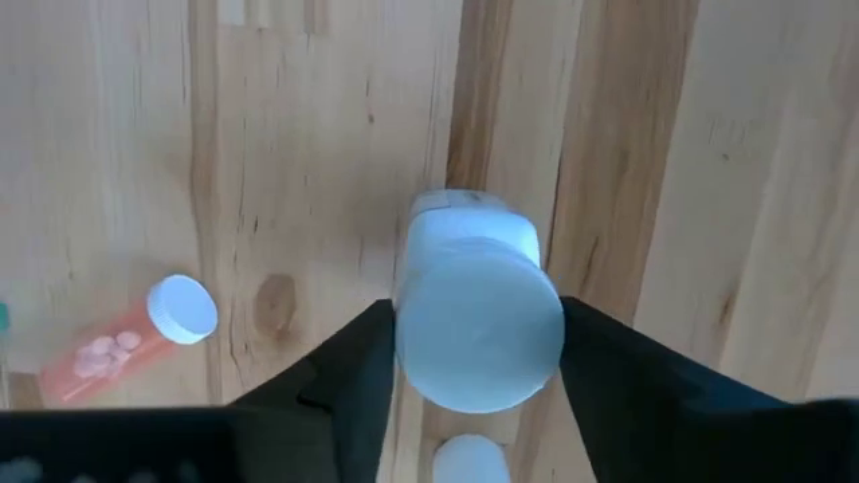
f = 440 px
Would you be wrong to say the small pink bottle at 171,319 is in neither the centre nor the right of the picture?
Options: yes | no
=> no
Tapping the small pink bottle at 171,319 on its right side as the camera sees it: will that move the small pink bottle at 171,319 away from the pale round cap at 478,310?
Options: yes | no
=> yes
